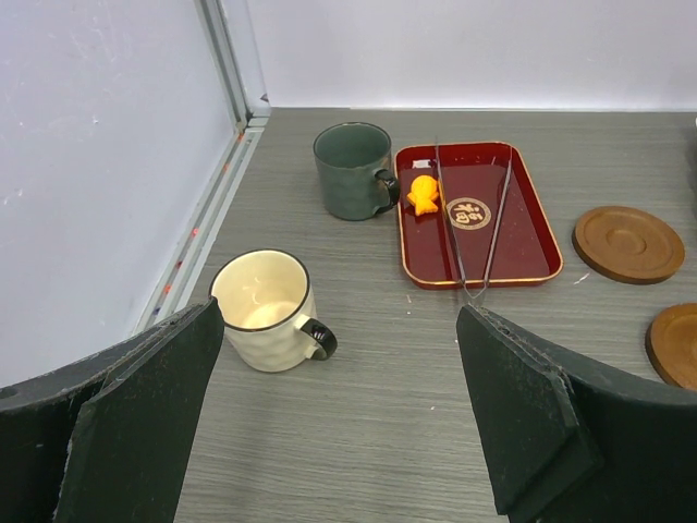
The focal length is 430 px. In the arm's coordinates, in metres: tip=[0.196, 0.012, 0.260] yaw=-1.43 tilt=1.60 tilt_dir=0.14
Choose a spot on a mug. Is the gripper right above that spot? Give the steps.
Mug: pixel (263, 289)
Where the gripper would land: (367, 493)
Offset right in the image ≈ -0.094 m
Offset up in the image ≈ 0.172 m
Image right, in the arm's axes = (cos(yaw), sin(yaw)) = (cos(-1.43), sin(-1.43)) = (0.140, -0.990)
Image up, in the arm's axes = (-sin(yaw), cos(yaw)) = (0.990, 0.140)
Move = offset right · image right + offset up · image up = -0.094 · (0.140, -0.990) + 0.172 · (0.990, 0.140) = (0.157, 0.117) m
New position = tip + move = (0.196, 0.012) + (0.157, 0.117) = (0.353, 0.129) m
Distance to move = √(0.157² + 0.117²) = 0.196 m
Lined up (within 0.02 m)? 0.196 ≥ 0.02, so no
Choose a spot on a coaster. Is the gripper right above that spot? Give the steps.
Coaster: pixel (625, 244)
Where the gripper would land: (367, 493)
Offset right in the image ≈ 0.294 m
Offset up in the image ≈ 0.236 m
Image right, in the arm's axes = (cos(yaw), sin(yaw)) = (cos(-1.43), sin(-1.43)) = (0.140, -0.990)
Image up, in the arm's axes = (-sin(yaw), cos(yaw)) = (0.990, 0.140)
Move = offset right · image right + offset up · image up = 0.294 · (0.140, -0.990) + 0.236 · (0.990, 0.140) = (0.275, -0.258) m
New position = tip + move = (0.196, 0.012) + (0.275, -0.258) = (0.471, -0.246) m
Distance to move = √(0.275² + (-0.258)²) = 0.377 m
Lined up (within 0.02 m)? 0.377 ≥ 0.02, so no
